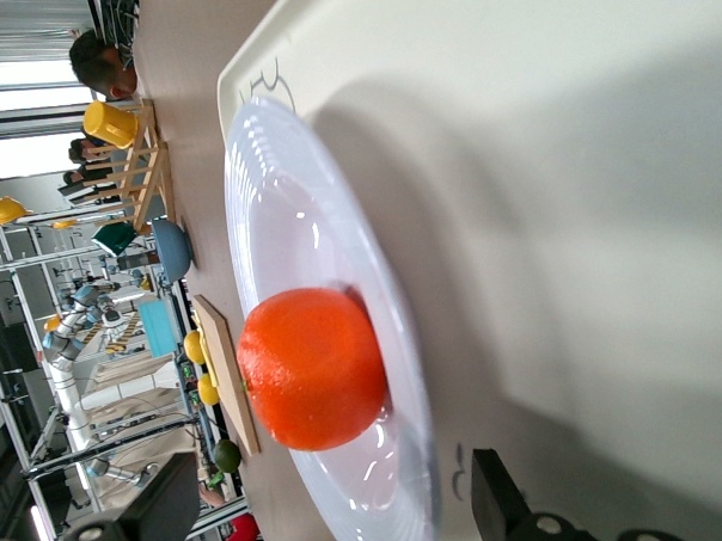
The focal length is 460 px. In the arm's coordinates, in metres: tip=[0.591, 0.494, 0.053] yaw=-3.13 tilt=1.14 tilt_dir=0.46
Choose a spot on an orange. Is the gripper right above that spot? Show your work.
Orange: pixel (310, 364)
Where the gripper would land: (403, 428)
Gap right in the image ≈ -0.034 m
Gap up in the image ≈ 0.015 m
Image right, in the arm's axes = (cos(yaw), sin(yaw)) = (cos(-3.13), sin(-3.13)) = (-1.000, -0.012)
Image up, in the arm's axes = (-sin(yaw), cos(yaw)) = (0.012, -1.000)
Move = gap right · image right + gap up · image up = -0.034 · (-1.000, -0.012) + 0.015 · (0.012, -1.000) = (0.034, -0.015) m
Target = tip + move = (0.591, 0.494) + (0.034, -0.015) = (0.625, 0.479) m
Distance to move = √(0.034² + (-0.015)²) = 0.037 m
Lined up (within 0.02 m)? 0.037 ≥ 0.02, so no
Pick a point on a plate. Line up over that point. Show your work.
Plate: pixel (292, 203)
Where the gripper would land: (403, 428)
Gap right in the image ≈ -0.118 m
Gap up in the image ≈ 0.051 m
Image right, in the arm's axes = (cos(yaw), sin(yaw)) = (cos(-3.13), sin(-3.13)) = (-1.000, -0.012)
Image up, in the arm's axes = (-sin(yaw), cos(yaw)) = (0.012, -1.000)
Move = gap right · image right + gap up · image up = -0.118 · (-1.000, -0.012) + 0.051 · (0.012, -1.000) = (0.119, -0.050) m
Target = tip + move = (0.591, 0.494) + (0.119, -0.050) = (0.710, 0.444) m
Distance to move = √(0.119² + (-0.050)²) = 0.129 m
Lined up to begin with (within 0.02 m)? 0.129 ≥ 0.02, so no
